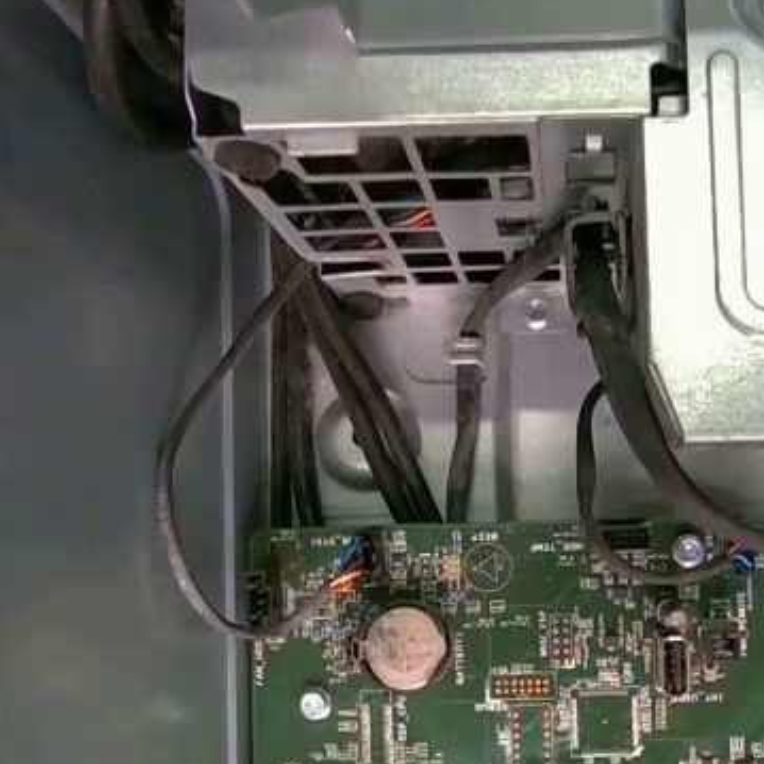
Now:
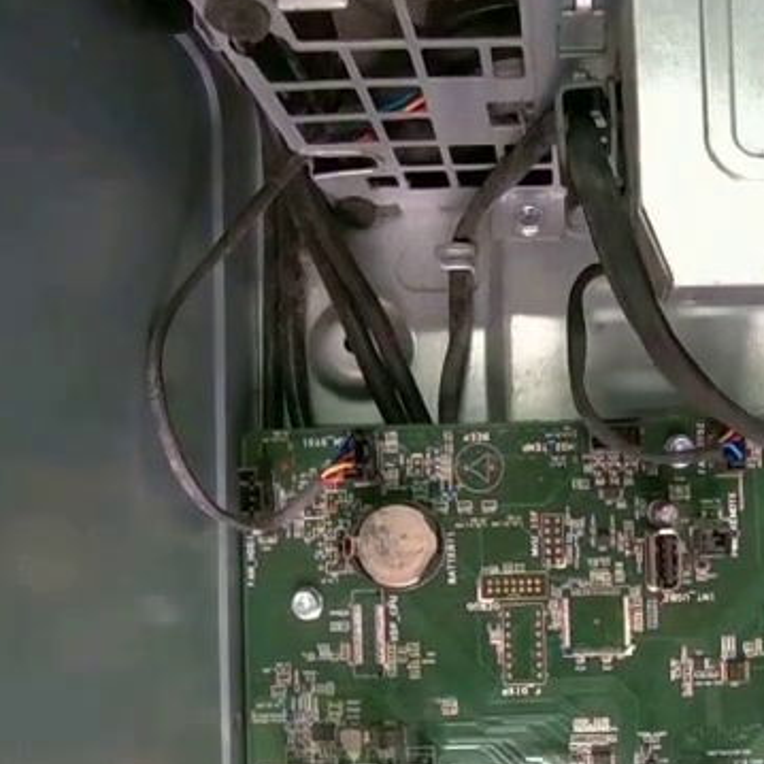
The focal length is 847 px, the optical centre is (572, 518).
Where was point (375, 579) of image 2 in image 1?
[383, 682]
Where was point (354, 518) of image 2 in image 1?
[362, 618]
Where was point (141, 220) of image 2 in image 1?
[151, 341]
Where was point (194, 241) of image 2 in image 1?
[203, 354]
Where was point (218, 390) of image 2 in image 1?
[226, 493]
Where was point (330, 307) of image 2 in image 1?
[338, 400]
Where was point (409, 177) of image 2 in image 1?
[417, 276]
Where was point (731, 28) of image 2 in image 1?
[741, 183]
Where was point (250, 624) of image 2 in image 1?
[257, 725]
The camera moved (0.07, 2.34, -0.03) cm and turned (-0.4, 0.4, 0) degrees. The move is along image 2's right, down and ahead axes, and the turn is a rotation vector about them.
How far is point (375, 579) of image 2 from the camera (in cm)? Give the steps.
Match in image 1: (383, 682)
Lens distortion: small
With the camera's turn undone = (383, 682) rotated by (0.4, -0.4, 0) degrees = (377, 676)
Disparity in y = 676 - 579 = 97 px
Pixels from centre = 676 - 518 = 158 px
Depth = (focal length * move down - pixels from centre * move ahead) / disparity = (847 * 2.34 - 158 * (-0.03)) / 97 = (1981.98 - (-4.74)) / 97 = 1986.72 / 97 = 20.5 cm
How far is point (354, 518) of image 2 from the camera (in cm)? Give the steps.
Match in image 1: (362, 618)
Lens distortion: small
With the camera's turn undone = (362, 618) rotated by (0.4, -0.4, 0) degrees = (356, 612)
Disparity in y = 612 - 518 = 94 px
Pixels from centre = 612 - 518 = 94 px
Depth = (focal length * move down - pixels from centre * move ahead) / disparity = (847 * 2.34 - 94 * (-0.03)) / 94 = (1981.98 - (-2.82)) / 94 = 1984.8 / 94 = 21.1 cm
